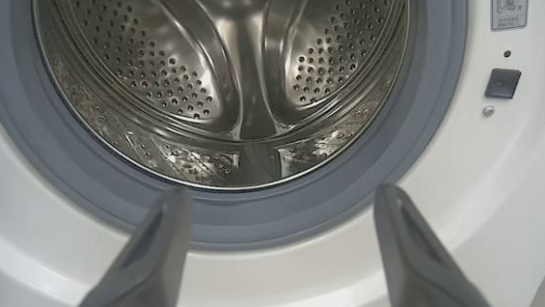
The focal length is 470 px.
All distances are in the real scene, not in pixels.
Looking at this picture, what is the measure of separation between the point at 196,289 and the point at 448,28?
0.297 metres

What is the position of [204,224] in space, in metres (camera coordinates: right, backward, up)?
(-0.056, -0.395, -0.059)

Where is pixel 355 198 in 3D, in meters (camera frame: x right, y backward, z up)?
(0.067, -0.382, -0.036)

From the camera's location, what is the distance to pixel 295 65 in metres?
0.661

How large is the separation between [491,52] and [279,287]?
262 mm

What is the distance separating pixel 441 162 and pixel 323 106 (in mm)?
323

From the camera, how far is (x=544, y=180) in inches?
14.35

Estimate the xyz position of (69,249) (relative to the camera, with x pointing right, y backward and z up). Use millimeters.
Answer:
(-165, -390, -78)

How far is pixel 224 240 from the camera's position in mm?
399

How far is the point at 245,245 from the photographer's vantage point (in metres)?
0.402

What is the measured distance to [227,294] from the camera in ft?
1.401

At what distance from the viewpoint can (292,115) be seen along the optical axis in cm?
68.8

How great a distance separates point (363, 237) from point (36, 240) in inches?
10.53

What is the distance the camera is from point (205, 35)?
65.4 centimetres

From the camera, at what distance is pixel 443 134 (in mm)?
358

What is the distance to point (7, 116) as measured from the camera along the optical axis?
32.4 centimetres

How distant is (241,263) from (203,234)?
45mm

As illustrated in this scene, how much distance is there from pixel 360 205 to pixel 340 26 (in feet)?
1.069
